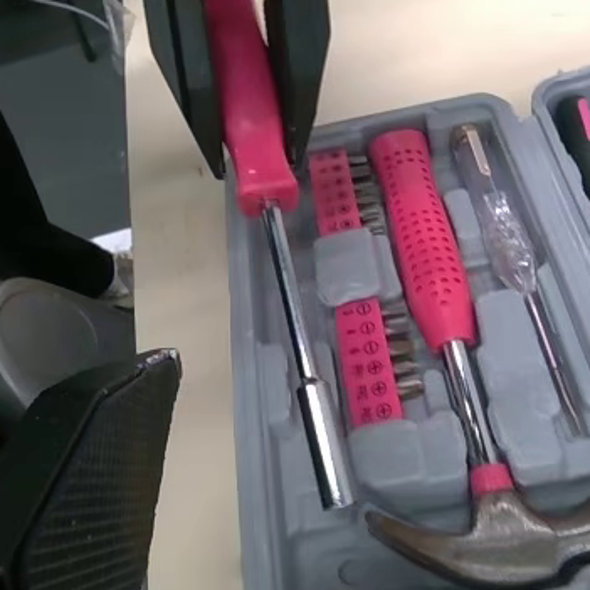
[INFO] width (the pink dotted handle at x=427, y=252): 2.1 cm
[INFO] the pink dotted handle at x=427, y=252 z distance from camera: 23.0 cm
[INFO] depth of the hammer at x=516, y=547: 17.7 cm
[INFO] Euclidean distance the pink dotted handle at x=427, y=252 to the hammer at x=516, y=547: 10.0 cm
